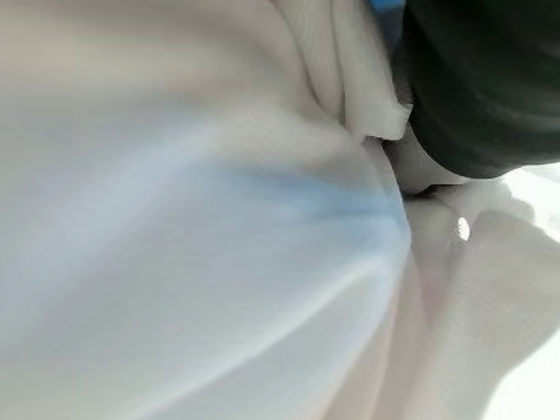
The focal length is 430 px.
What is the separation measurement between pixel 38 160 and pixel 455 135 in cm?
5.8

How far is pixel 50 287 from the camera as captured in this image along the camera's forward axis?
0.061 meters

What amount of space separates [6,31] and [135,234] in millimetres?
29

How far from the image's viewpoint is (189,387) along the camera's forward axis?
0.065m

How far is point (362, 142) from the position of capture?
0.243 ft

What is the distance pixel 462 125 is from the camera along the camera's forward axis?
6.4 centimetres

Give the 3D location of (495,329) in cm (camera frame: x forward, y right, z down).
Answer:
(8.2, 4.2, 2.4)

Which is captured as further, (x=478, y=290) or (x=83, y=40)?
(x=478, y=290)

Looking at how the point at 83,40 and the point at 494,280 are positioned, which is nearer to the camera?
the point at 83,40

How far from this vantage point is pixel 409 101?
7.5 centimetres

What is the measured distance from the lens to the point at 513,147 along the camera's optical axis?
0.211ft

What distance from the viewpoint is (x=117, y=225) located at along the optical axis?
63mm

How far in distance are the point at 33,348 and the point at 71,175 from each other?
0.071ft

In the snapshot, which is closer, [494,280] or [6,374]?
[6,374]

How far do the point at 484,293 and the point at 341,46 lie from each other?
0.055 metres

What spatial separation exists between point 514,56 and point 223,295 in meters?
0.053

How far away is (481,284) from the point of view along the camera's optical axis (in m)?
0.084

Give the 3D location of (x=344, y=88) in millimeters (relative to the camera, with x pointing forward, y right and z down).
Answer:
(71, 11, -20)

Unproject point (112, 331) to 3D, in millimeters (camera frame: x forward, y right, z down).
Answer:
(62, -21, 16)

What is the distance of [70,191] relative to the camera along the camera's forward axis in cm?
6.1
